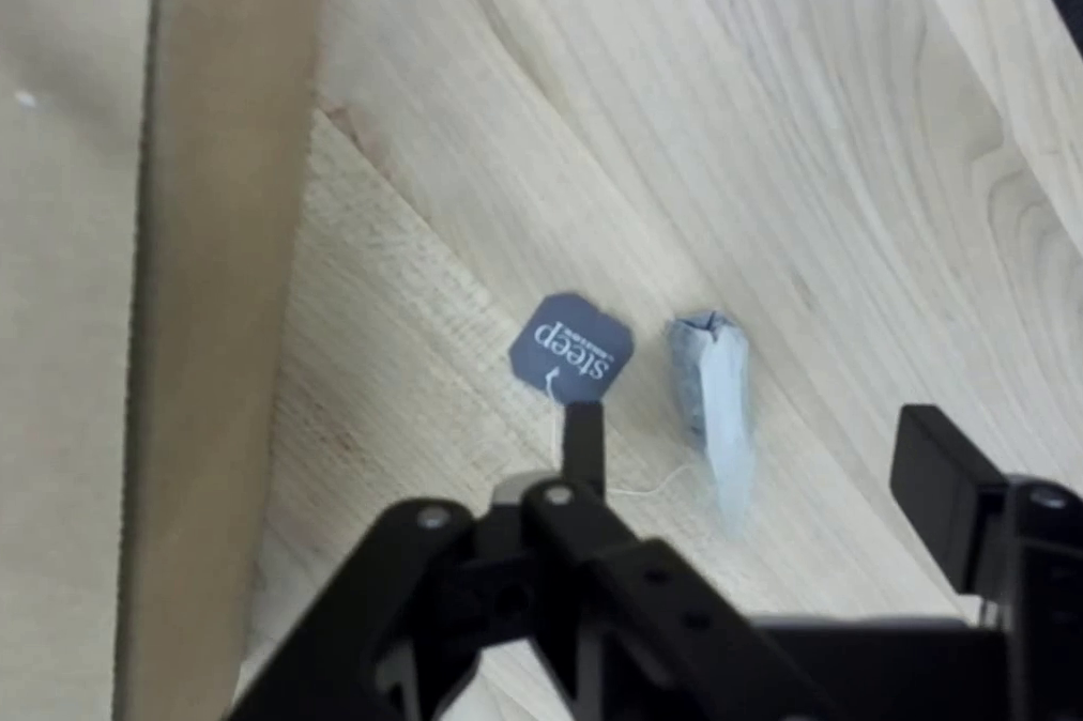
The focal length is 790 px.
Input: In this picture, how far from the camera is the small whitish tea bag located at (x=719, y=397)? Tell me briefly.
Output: Looks like 0.211 metres.
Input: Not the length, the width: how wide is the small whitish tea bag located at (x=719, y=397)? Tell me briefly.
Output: I'd put it at 0.018 metres.
